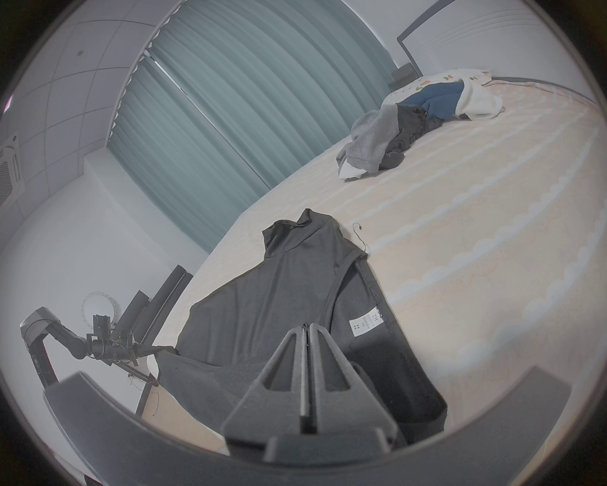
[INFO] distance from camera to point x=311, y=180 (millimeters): 695
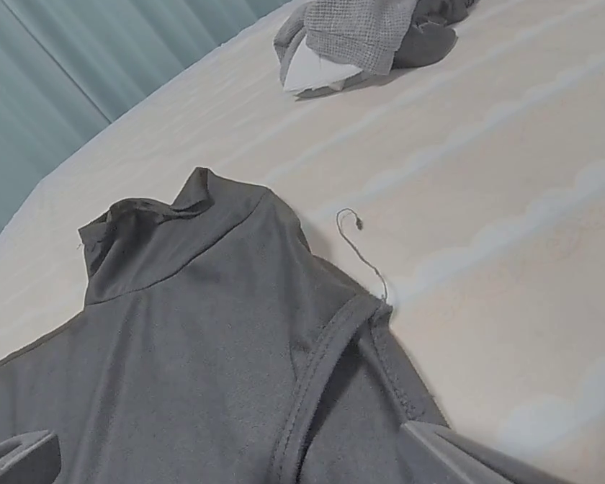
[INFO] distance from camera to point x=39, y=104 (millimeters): 1403
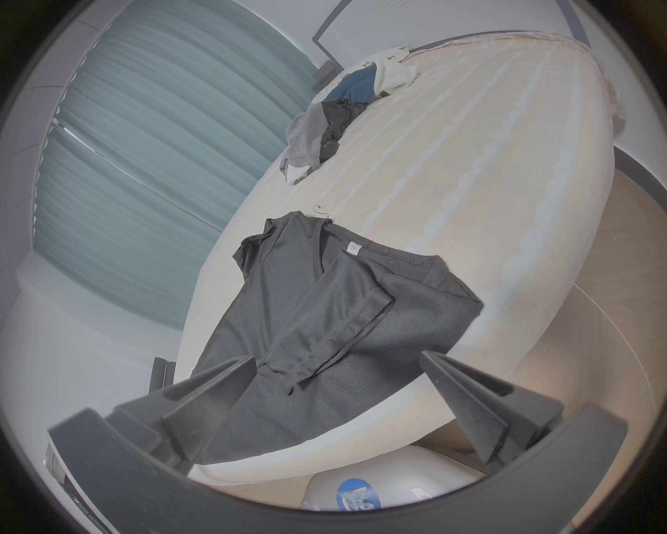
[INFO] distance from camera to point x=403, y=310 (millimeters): 130
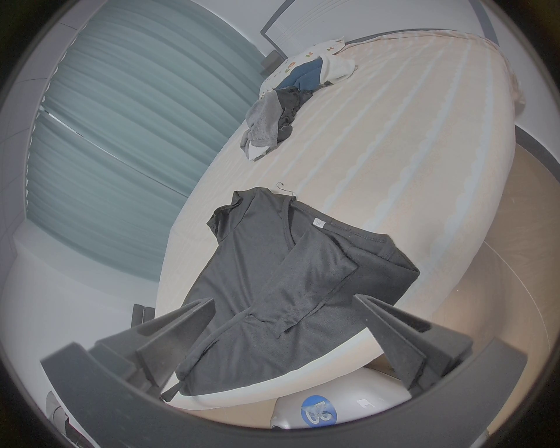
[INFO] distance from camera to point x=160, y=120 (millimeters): 1033
